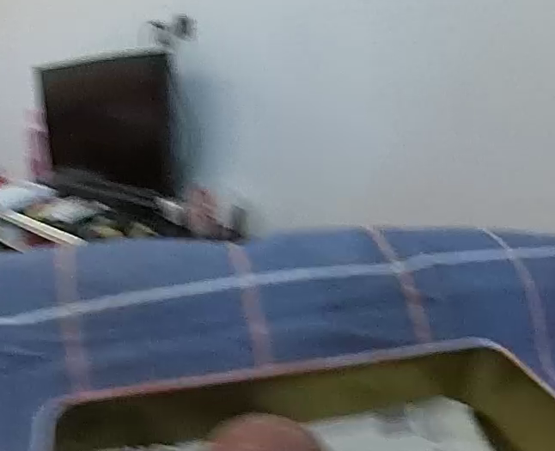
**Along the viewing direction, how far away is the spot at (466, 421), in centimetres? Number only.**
23.3

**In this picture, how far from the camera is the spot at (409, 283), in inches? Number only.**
11.3

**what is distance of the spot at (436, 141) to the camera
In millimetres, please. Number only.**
1107

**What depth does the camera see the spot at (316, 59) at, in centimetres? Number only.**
126.3

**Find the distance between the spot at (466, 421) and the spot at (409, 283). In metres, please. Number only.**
0.083

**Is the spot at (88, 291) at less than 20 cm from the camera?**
no

